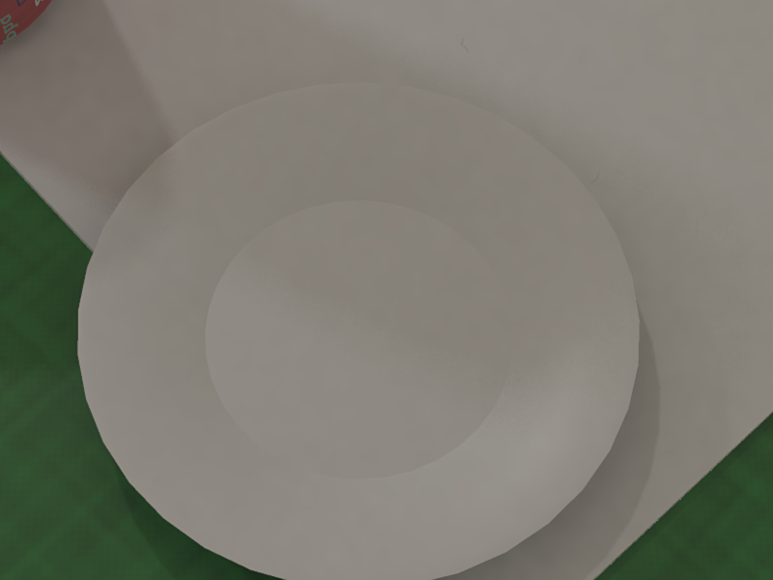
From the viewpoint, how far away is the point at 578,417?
438 mm

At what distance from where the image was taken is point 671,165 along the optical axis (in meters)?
0.492

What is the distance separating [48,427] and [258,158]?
10.1 centimetres

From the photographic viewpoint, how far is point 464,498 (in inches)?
16.88

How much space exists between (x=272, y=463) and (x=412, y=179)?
0.099 m

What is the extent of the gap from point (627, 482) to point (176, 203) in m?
0.154

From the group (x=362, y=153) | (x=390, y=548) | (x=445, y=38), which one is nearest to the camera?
(x=390, y=548)

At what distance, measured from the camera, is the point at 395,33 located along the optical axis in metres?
0.512

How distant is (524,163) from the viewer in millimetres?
474

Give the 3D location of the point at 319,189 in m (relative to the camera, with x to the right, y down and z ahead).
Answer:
(-0.020, -0.030, 0.478)

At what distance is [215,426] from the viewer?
44.1cm

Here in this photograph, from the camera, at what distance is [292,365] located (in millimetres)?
453

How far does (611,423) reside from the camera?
434 mm

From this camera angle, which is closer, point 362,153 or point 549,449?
point 549,449

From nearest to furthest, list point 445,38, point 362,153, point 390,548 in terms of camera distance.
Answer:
point 390,548 < point 362,153 < point 445,38

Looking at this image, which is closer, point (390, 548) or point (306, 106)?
point (390, 548)

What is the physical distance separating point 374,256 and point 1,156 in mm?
122

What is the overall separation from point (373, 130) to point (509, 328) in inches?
2.94

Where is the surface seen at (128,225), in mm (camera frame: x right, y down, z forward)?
(-75, -19, 460)

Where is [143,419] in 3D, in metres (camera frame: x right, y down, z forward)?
(-0.067, 0.036, 0.435)

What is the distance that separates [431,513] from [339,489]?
0.088 ft

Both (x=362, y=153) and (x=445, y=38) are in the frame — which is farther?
(x=445, y=38)

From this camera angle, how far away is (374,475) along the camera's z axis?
439mm
